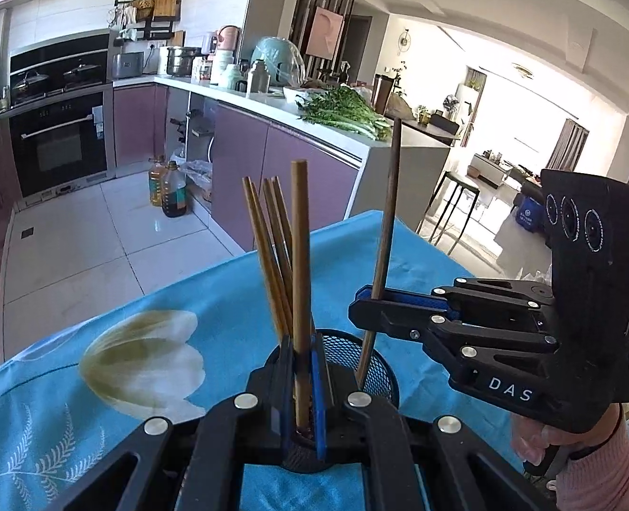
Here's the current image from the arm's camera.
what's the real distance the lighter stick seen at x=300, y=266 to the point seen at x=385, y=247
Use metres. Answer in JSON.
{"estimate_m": 0.07}
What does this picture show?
It shows two black grippers handling wooden sticks at a black mesh cup on a blue-covered table, with a kitchen in the background.
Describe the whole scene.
Black gripper jaws reach over a table with a blue, floral-patterned cloth, where wooden sticks stand in and around a black mesh cup. On the right, a hand holds another black gripping device marked DAS, which has a stick in its jaws. Behind them is a kitchen with purple cabinets, a black oven, bottles on the tiled floor and leafy greens on the counter.
